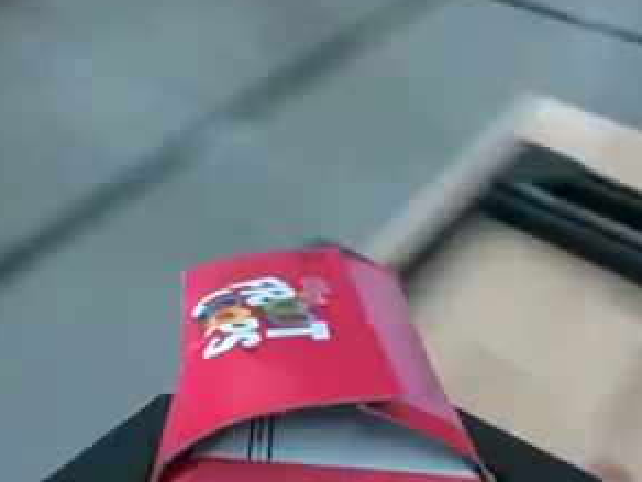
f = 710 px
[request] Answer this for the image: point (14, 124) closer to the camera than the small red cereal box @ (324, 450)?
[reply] No.
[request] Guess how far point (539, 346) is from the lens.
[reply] 46.0 centimetres.
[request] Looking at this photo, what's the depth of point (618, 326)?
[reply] 47.7 centimetres.
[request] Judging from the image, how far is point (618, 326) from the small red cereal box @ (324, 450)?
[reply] 44.1 centimetres.
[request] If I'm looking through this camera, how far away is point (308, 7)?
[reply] 270.5 centimetres.
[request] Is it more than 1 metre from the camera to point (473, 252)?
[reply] No.
